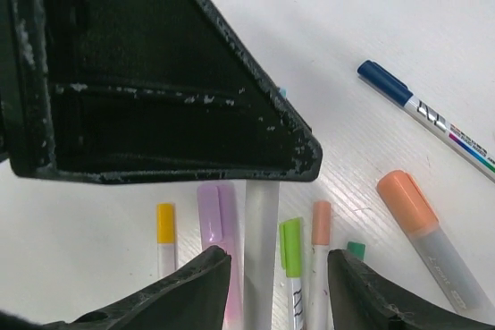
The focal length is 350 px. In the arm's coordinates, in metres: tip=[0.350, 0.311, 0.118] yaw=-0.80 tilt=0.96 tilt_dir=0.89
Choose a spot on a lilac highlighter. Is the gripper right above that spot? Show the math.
Lilac highlighter: pixel (210, 215)
Where the gripper would land: (277, 255)
Error right in the image ≈ -0.066 m
Error up in the image ≈ 0.025 m
Image right, in the arm's axes = (cos(yaw), sin(yaw)) = (cos(-0.80), sin(-0.80)) = (0.697, -0.717)
Image up, in the arm's axes = (-sin(yaw), cos(yaw)) = (0.717, 0.697)
Move = error right × image right + error up × image up = -0.066 × (0.697, -0.717) + 0.025 × (0.717, 0.697) = (-0.028, 0.065) m
Goal = tip + move = (0.350, 0.311) + (-0.028, 0.065) = (0.322, 0.376) m
Length of the move = √((-0.028)² + 0.065²) = 0.071 m
Lined up (within 0.02 m)? 0.071 ≥ 0.02, so no
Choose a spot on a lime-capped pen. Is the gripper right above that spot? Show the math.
Lime-capped pen: pixel (292, 303)
Where the gripper would land: (277, 255)
Error right in the image ≈ -0.009 m (as if seen from straight overhead; perspective puts the point's pixel right of the landing spot)
Error up in the image ≈ -0.036 m
Image right, in the arm's axes = (cos(yaw), sin(yaw)) = (cos(-0.80), sin(-0.80)) = (0.697, -0.717)
Image up, in the arm's axes = (-sin(yaw), cos(yaw)) = (0.717, 0.697)
Move = error right × image right + error up × image up = -0.009 × (0.697, -0.717) + (-0.036) × (0.717, 0.697) = (-0.032, -0.019) m
Goal = tip + move = (0.350, 0.311) + (-0.032, -0.019) = (0.318, 0.292) m
Length of the move = √((-0.032)² + (-0.019)²) = 0.037 m
Lined up (within 0.02 m)? 0.037 ≥ 0.02, so no
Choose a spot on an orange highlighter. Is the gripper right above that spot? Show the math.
Orange highlighter: pixel (429, 241)
Where the gripper would land: (277, 255)
Error right in the image ≈ 0.081 m
Error up in the image ≈ 0.006 m
Image right, in the arm's axes = (cos(yaw), sin(yaw)) = (cos(-0.80), sin(-0.80)) = (0.697, -0.717)
Image up, in the arm's axes = (-sin(yaw), cos(yaw)) = (0.717, 0.697)
Move = error right × image right + error up × image up = 0.081 × (0.697, -0.717) + 0.006 × (0.717, 0.697) = (0.061, -0.054) m
Goal = tip + move = (0.350, 0.311) + (0.061, -0.054) = (0.411, 0.257) m
Length of the move = √(0.061² + (-0.054)²) = 0.081 m
Lined up (within 0.02 m)? 0.081 ≥ 0.02, so no
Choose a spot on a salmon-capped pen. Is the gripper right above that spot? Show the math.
Salmon-capped pen: pixel (319, 286)
Where the gripper would land: (277, 255)
Error right in the image ≈ 0.010 m
Error up in the image ≈ -0.025 m
Image right, in the arm's axes = (cos(yaw), sin(yaw)) = (cos(-0.80), sin(-0.80)) = (0.697, -0.717)
Image up, in the arm's axes = (-sin(yaw), cos(yaw)) = (0.717, 0.697)
Move = error right × image right + error up × image up = 0.010 × (0.697, -0.717) + (-0.025) × (0.717, 0.697) = (-0.011, -0.025) m
Goal = tip + move = (0.350, 0.311) + (-0.011, -0.025) = (0.339, 0.286) m
Length of the move = √((-0.011)² + (-0.025)²) = 0.027 m
Lined up (within 0.02 m)? 0.027 ≥ 0.02, so no
